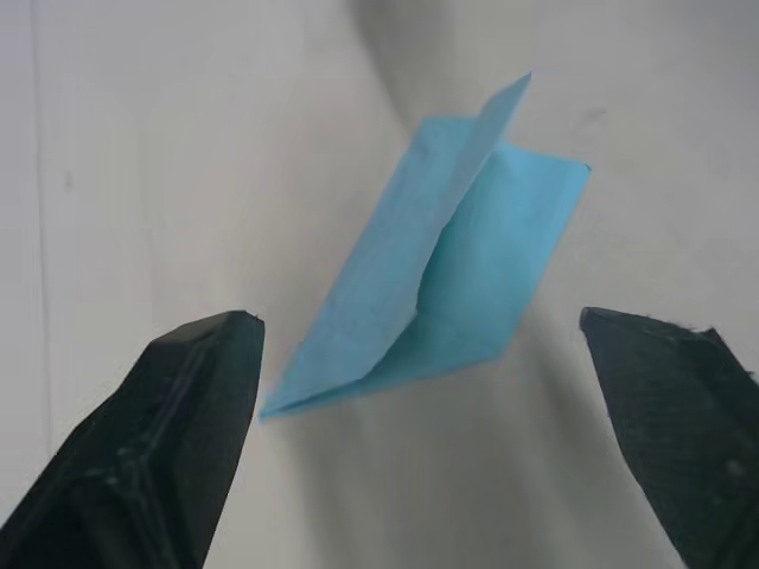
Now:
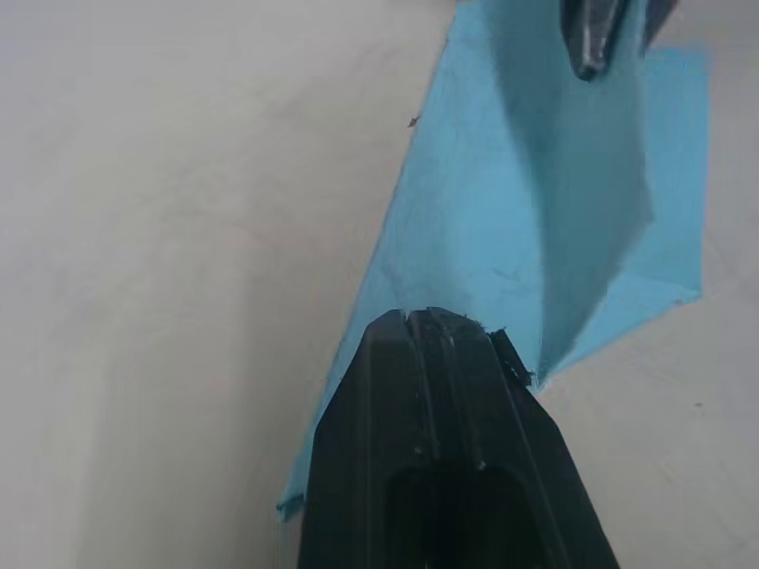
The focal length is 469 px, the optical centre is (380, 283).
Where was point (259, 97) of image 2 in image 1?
[336, 211]
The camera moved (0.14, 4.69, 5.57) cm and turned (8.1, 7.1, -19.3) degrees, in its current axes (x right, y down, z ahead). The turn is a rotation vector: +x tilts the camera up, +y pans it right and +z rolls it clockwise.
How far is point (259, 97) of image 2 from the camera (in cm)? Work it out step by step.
Same point in image 1: (336, 211)
Lens distortion: small
With the camera's turn undone = (336, 211) rotated by (-8.1, -7.1, 19.3) degrees = (294, 256)
Disparity in y = 256 − 97 = 159 px
Pixels from centre = 256 − 283 = -27 px
Depth = (focal length × move down − pixels from centre × move ahead) ÷ disparity = (469 × 4.69 − (-27) × 5.57) ÷ 159 = (2199.61 − (-150.39)) ÷ 159 = 2350 ÷ 159 = 14.8 cm
